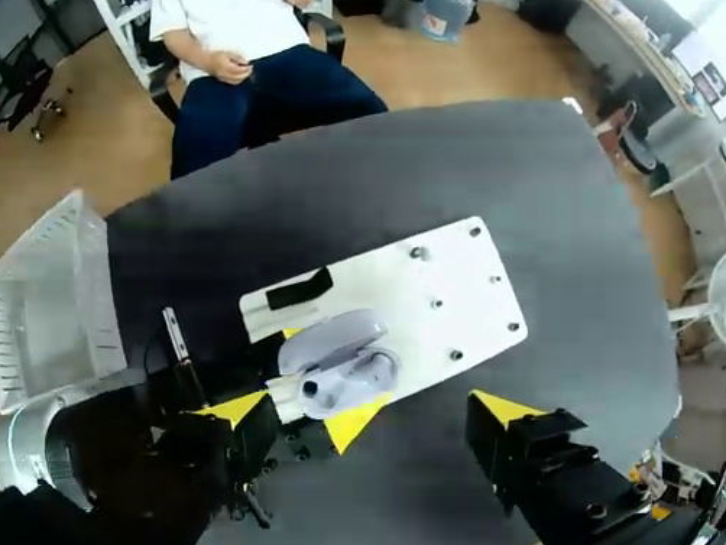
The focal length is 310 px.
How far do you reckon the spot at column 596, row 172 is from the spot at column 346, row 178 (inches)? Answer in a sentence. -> Taking depth into account, the spot at column 596, row 172 and the spot at column 346, row 178 are 17.4 inches apart.
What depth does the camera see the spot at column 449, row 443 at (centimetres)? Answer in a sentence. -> Measured from the camera, the spot at column 449, row 443 is 29.6 centimetres away.
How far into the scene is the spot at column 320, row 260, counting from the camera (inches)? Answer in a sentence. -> The spot at column 320, row 260 appears at a camera distance of 13.1 inches.
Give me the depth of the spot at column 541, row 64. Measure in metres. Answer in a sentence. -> The depth of the spot at column 541, row 64 is 1.550 metres.
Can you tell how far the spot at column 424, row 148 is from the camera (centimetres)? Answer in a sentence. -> The spot at column 424, row 148 is at a depth of 37.9 centimetres.
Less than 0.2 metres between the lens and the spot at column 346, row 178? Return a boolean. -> False
